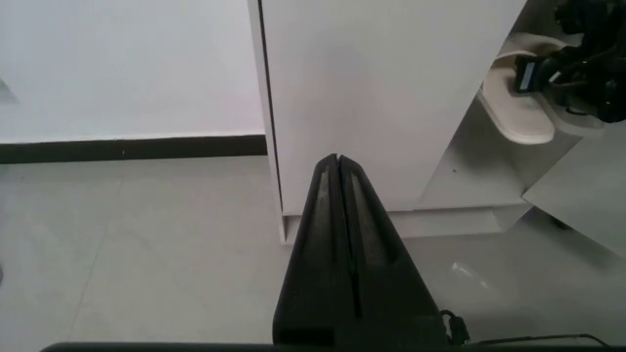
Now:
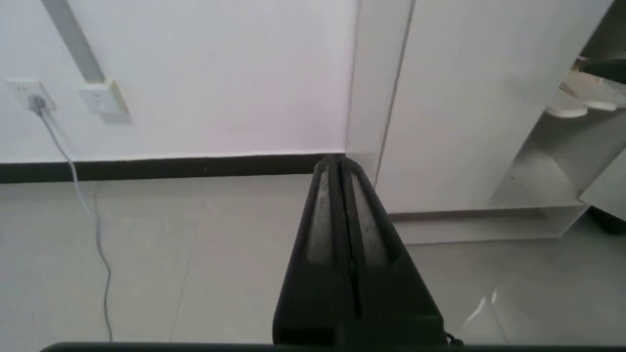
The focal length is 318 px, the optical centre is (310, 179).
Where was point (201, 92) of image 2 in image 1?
[84, 66]
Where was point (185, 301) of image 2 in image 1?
[77, 305]
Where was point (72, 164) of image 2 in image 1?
out of view
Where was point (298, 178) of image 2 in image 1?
[222, 161]
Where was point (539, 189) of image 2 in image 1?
[481, 185]
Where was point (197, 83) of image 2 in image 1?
[75, 56]
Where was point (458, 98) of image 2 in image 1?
[345, 92]
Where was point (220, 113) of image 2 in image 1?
[116, 91]
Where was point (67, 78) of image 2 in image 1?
out of view
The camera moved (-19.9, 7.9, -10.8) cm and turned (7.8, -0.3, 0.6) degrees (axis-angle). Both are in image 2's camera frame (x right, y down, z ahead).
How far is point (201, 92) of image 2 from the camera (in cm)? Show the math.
Same point in image 1: (84, 66)
Lens distortion: small
Without the rotation = (84, 66) rotated by (-7.8, 0.3, -0.6) degrees = (94, 115)
Parallax in x = 94 − 201 = -107 px
Pixels from centre = 94 − 310 = -216 px
Depth = (focal length × move right − pixels from centre × move ahead) ÷ parallax = (318 × (-19.9) − (-216) × (-10.8)) ÷ (-107) = (-6328.2 − 2332.8) ÷ (-107) = -8661 ÷ (-107) = 80.9 cm
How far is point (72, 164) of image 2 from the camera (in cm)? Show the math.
Same point in image 1: out of view, so can't triangulate
Estimated depth ≈ 89.6 cm
